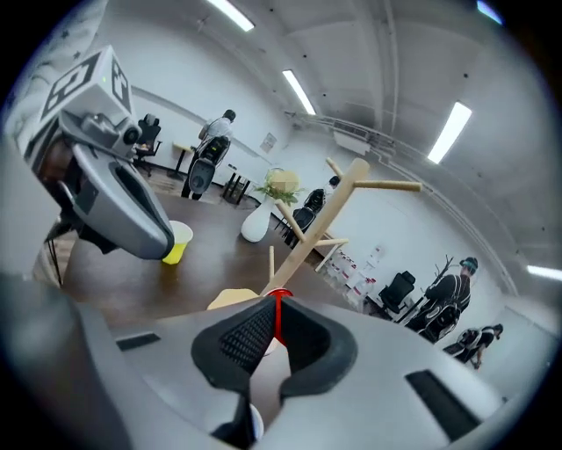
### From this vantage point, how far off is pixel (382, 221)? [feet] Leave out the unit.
8.2

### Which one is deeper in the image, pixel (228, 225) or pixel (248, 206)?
pixel (248, 206)

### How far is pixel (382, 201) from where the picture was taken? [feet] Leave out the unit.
8.2

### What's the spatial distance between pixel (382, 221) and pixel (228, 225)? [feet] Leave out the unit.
10.3

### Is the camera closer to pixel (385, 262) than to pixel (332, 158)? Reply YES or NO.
YES

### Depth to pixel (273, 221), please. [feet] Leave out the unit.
12.0

